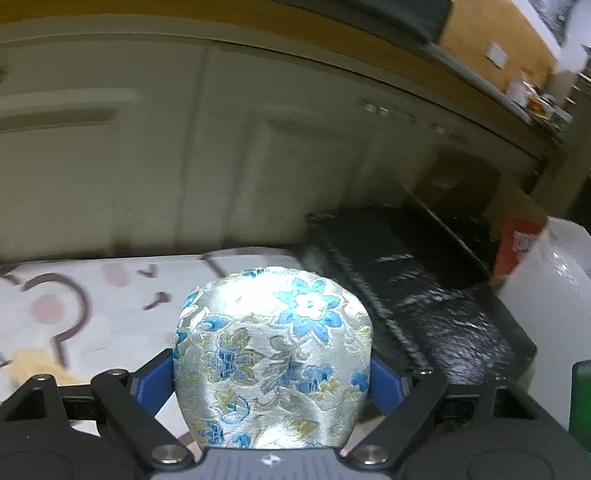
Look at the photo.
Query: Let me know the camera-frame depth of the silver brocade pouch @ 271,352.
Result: Estimated at 114 mm.
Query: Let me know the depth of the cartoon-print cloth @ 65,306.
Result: Estimated at 329 mm.
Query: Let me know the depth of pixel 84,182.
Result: Estimated at 338 mm.
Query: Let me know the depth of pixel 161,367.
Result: Estimated at 111 mm.
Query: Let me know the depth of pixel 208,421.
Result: Estimated at 107 mm.
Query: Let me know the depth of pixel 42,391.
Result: Estimated at 69 mm.
